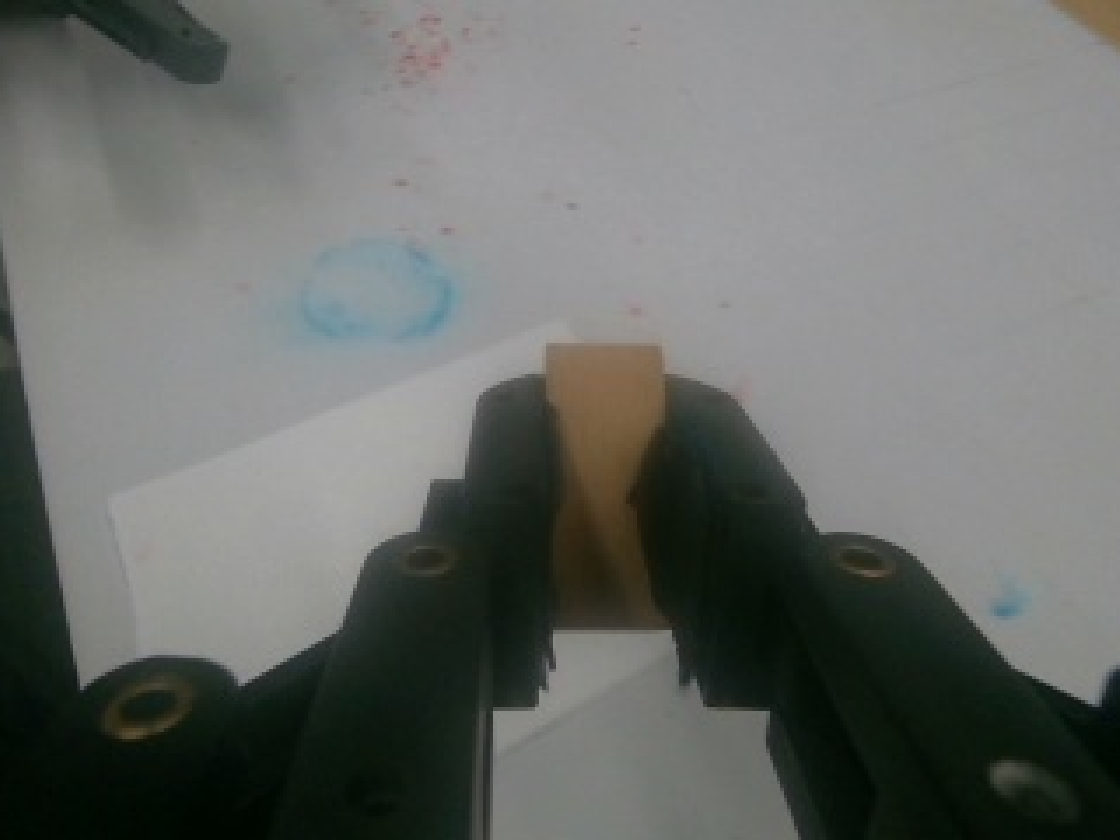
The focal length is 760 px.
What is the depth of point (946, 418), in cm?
24.3
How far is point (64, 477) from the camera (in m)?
0.204
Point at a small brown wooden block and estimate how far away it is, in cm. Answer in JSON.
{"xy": [607, 376], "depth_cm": 9.9}
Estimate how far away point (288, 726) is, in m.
0.064
